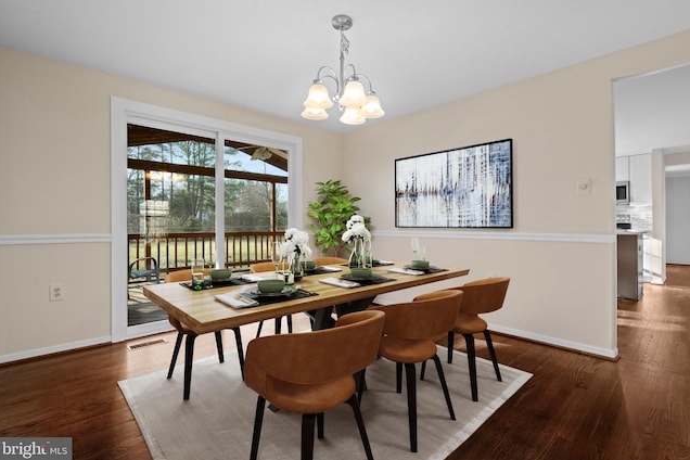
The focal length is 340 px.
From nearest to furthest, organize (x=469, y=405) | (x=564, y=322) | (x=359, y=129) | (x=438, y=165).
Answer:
(x=469, y=405) < (x=564, y=322) < (x=438, y=165) < (x=359, y=129)

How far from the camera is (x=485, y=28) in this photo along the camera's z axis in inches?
94.0

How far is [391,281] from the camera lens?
215 cm

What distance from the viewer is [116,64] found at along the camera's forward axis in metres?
2.89

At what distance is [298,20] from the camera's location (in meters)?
2.27

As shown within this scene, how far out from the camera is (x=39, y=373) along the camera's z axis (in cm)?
248

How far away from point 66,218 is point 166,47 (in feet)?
5.52

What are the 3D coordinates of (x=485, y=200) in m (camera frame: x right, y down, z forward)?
(1.46, -0.31, 3.51)

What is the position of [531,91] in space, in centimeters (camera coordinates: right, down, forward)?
(175, -130, 319)

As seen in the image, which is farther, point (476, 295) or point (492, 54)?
point (492, 54)

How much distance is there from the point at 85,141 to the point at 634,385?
4.67 m

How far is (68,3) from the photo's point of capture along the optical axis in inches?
83.0

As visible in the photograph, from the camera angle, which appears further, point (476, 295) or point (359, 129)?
point (359, 129)

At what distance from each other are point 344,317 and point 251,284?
0.81m

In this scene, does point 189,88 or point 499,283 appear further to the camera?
point 189,88

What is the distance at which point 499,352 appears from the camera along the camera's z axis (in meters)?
2.93

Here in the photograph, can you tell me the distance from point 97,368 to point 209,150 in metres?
2.37

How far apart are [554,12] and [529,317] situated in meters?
2.49

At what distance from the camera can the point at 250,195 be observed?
4196 mm

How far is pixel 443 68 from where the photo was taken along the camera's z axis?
3.00 meters

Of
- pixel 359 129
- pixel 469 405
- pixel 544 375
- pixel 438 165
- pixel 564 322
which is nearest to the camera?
pixel 469 405

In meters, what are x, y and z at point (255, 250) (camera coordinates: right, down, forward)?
(-1.13, 0.25, 4.26)

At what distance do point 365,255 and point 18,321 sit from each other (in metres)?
2.82
